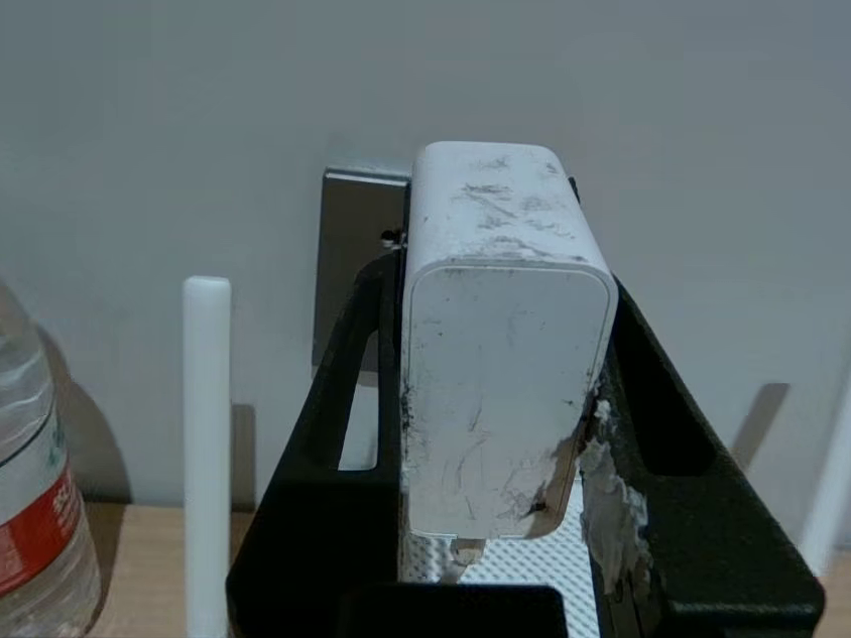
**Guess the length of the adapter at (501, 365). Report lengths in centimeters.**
Roughly 7.0 centimeters

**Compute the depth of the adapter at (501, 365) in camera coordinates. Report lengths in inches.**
Roughly 3.7 inches

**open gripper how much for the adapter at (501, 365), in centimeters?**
Roughly 2.9 centimeters

